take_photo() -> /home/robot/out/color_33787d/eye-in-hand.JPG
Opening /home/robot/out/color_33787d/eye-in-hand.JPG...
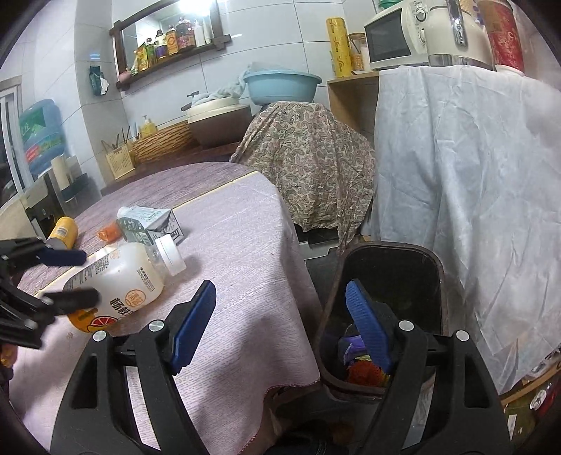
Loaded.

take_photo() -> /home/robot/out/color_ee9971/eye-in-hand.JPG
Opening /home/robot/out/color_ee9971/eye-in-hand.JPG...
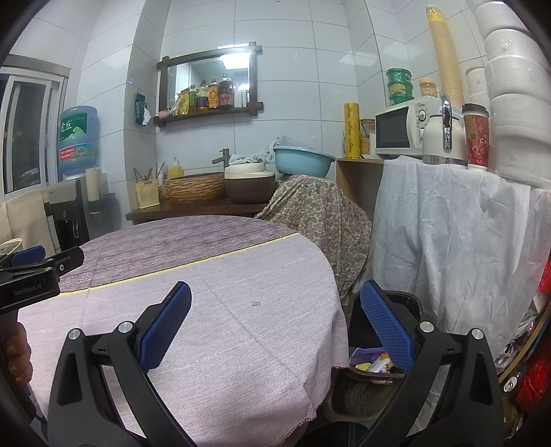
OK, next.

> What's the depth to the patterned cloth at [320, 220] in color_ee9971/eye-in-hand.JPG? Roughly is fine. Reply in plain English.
The camera is 0.99 m from the patterned cloth at [320, 220] in color_ee9971/eye-in-hand.JPG.
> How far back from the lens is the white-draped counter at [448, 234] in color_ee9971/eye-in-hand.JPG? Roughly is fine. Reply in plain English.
Looks like 0.41 m.
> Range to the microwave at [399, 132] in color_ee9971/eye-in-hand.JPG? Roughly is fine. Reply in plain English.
About 0.76 m.
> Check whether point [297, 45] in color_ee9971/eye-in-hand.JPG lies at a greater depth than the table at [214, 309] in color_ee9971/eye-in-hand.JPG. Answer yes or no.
yes
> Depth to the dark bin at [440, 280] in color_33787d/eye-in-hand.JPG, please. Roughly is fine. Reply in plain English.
About 0.30 m.
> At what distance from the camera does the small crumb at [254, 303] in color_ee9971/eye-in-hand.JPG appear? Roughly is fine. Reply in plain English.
It's roughly 0.30 m from the lens.
